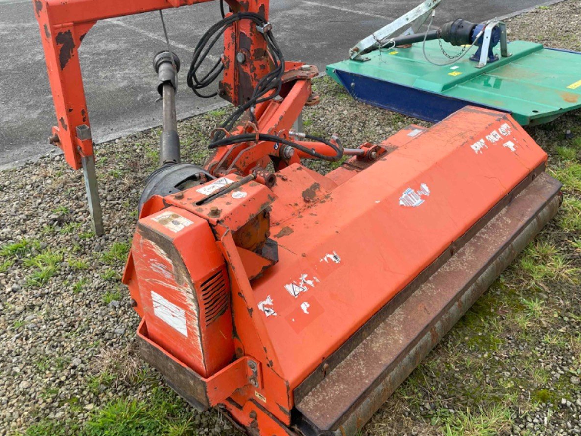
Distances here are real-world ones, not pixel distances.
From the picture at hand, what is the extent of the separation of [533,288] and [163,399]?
1861 millimetres

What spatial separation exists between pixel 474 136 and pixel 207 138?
7.28 feet

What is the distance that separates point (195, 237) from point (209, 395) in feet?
1.74

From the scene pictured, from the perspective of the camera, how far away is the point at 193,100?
523 centimetres

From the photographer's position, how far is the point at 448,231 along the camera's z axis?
2446 mm

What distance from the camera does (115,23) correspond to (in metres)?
7.72

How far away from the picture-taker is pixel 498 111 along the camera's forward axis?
3.23 metres

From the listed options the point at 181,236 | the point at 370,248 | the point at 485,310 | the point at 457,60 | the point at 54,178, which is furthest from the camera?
the point at 457,60

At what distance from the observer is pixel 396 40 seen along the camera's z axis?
5.01 metres

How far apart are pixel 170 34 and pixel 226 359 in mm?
5964

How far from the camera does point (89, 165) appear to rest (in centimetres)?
288

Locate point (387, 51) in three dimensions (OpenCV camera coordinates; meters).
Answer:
(0.89, -1.53, 5.10)

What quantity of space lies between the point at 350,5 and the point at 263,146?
6.05 meters

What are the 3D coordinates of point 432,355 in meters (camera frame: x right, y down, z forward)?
(0.61, 0.60, 2.45)

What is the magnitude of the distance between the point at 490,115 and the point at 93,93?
3847mm

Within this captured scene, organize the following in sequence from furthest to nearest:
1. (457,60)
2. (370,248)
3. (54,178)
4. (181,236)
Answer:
(457,60) → (54,178) → (370,248) → (181,236)

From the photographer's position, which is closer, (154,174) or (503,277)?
(154,174)

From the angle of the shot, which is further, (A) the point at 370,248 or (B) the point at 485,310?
(B) the point at 485,310

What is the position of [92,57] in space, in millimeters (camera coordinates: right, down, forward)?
(-2275, -1840, 6350)

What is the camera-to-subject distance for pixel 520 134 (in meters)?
3.08

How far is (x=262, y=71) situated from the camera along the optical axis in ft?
10.5

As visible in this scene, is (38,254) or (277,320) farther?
(38,254)

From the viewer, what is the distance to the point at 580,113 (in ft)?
15.0
